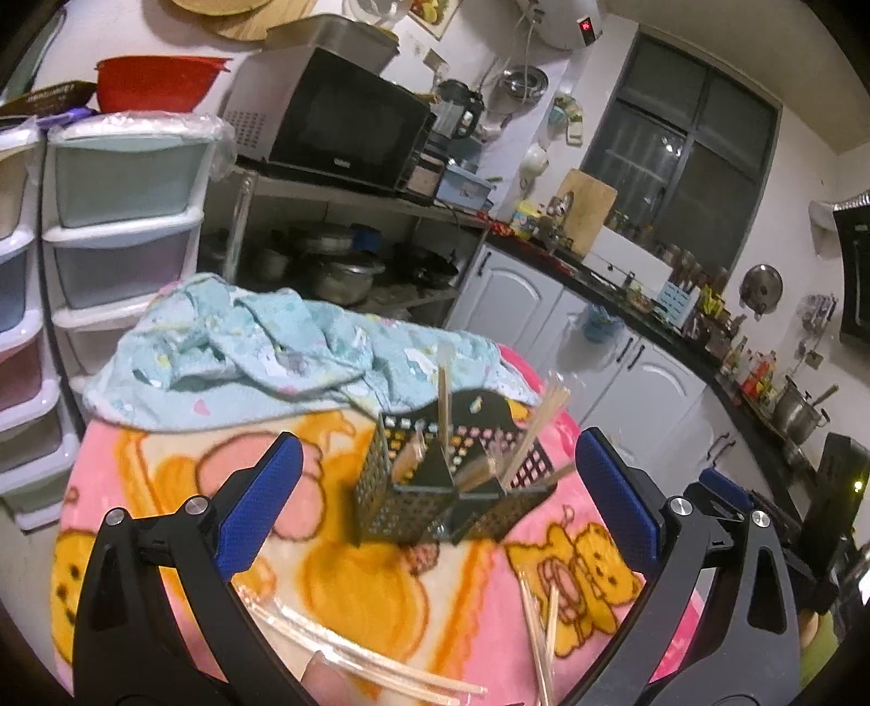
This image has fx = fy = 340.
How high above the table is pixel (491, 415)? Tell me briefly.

Its height is 12.9 cm.

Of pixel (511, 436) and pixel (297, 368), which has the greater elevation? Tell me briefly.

Pixel (511, 436) is higher.

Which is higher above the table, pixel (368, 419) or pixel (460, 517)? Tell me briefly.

It's pixel (460, 517).

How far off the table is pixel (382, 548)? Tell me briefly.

It's 0.0 cm up.

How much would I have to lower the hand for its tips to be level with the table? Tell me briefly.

I'd estimate 22.3 cm.

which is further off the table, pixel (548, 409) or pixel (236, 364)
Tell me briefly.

Pixel (548, 409) is higher.

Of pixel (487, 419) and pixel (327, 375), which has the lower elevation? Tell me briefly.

Pixel (327, 375) is lower.

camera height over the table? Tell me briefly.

The camera is at 31.3 cm.

